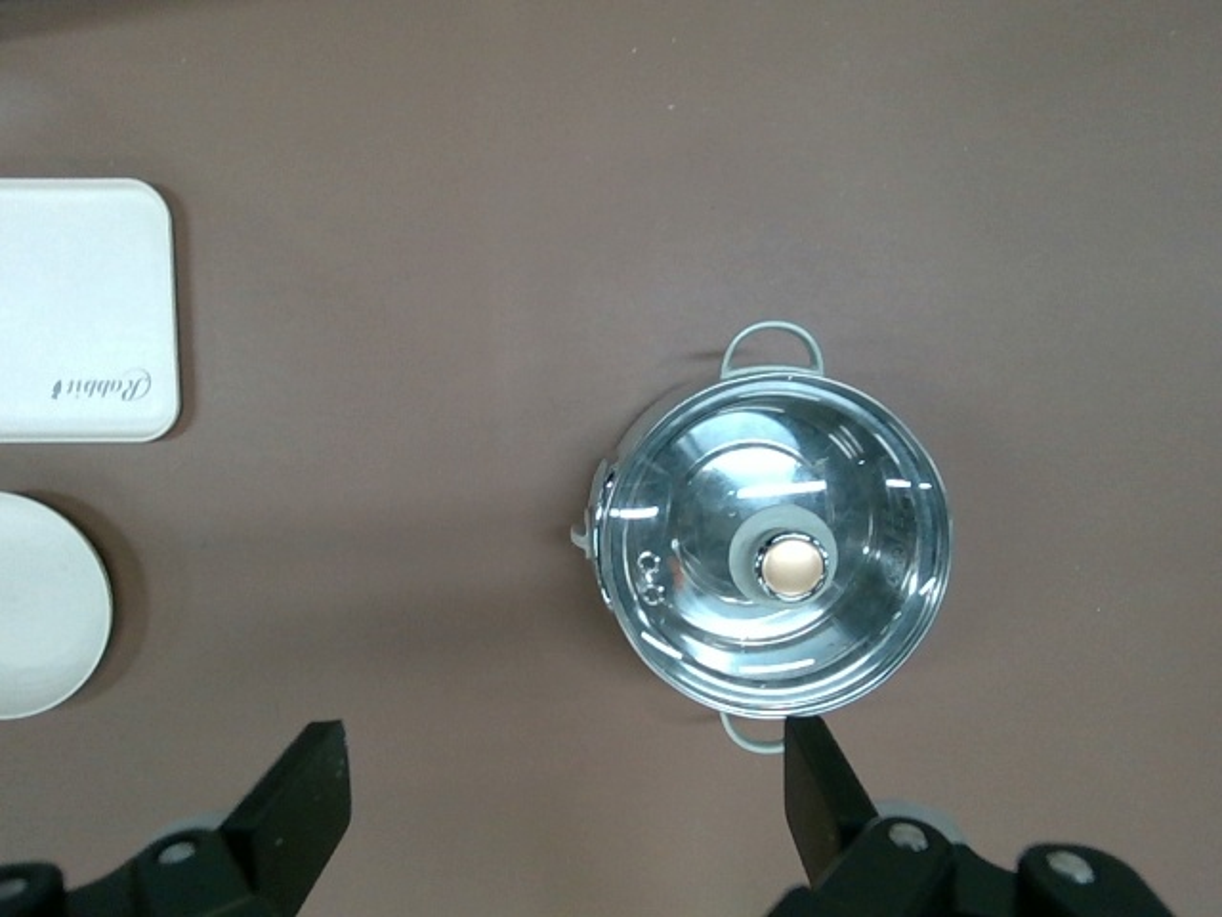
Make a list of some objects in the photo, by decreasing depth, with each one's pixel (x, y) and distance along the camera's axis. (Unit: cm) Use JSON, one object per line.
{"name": "white round plate", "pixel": [56, 598], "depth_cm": 64.4}
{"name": "pot with glass lid", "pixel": [770, 541], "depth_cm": 46.8}

